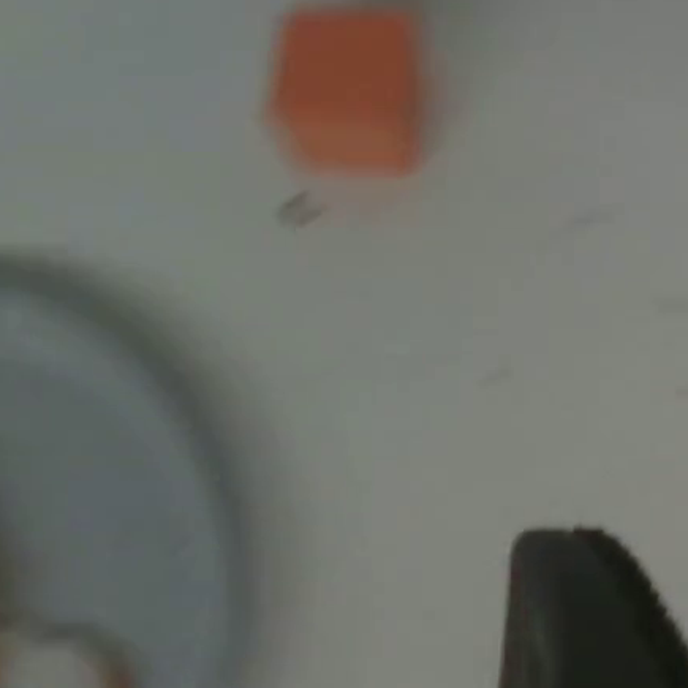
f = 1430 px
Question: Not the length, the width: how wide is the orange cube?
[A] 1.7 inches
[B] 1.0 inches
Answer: [A]

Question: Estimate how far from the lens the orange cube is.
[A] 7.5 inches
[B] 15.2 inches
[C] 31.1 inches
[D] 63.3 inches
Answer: [B]

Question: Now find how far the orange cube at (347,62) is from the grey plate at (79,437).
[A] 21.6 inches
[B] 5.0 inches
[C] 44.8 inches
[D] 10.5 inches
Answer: [B]

